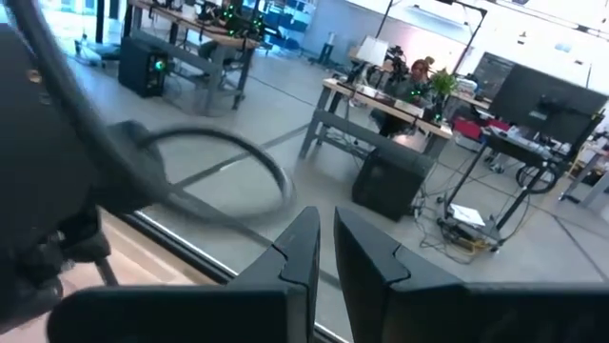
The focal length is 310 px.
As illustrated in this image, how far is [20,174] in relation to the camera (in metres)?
0.12

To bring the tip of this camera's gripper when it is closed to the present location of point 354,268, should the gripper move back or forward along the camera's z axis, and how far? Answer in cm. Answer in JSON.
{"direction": "back", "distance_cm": 2.9}

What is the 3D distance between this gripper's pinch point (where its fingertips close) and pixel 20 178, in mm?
122

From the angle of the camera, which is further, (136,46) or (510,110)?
(136,46)

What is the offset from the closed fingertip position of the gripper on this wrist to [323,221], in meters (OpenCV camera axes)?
(0.151, 0.376, 2.337)

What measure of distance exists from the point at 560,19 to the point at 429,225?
10.821 ft

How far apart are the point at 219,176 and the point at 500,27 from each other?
408.5 cm

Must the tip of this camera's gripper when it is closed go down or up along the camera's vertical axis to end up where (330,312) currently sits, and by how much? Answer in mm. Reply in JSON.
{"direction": "down", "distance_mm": 754}

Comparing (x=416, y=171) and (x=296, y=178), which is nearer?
(x=416, y=171)

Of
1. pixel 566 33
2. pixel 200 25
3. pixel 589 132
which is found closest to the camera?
pixel 589 132

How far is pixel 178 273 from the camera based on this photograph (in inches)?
20.32

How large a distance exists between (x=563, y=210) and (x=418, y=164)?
10.723 ft

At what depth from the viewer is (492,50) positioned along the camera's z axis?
408.2 cm

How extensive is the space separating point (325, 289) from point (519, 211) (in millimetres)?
2762

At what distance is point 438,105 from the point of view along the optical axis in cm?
290.4

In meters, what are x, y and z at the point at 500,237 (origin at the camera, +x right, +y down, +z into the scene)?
(1.830, 0.616, 2.855)

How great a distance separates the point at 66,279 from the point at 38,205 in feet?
1.35

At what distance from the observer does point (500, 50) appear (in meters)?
4.06

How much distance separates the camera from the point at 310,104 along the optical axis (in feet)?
15.75

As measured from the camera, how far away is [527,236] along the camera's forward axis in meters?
3.34

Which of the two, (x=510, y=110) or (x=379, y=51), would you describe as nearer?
(x=510, y=110)

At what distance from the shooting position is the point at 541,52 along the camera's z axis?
12.941 ft

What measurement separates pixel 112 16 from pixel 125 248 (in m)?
4.80

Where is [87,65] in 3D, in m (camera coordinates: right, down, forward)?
(-2.650, -1.302, 3.787)

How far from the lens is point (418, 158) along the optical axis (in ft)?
8.83

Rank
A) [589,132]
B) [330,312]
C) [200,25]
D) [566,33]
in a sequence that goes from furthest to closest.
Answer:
1. [566,33]
2. [200,25]
3. [589,132]
4. [330,312]

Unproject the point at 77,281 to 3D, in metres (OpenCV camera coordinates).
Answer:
(-0.327, 0.160, 0.447)
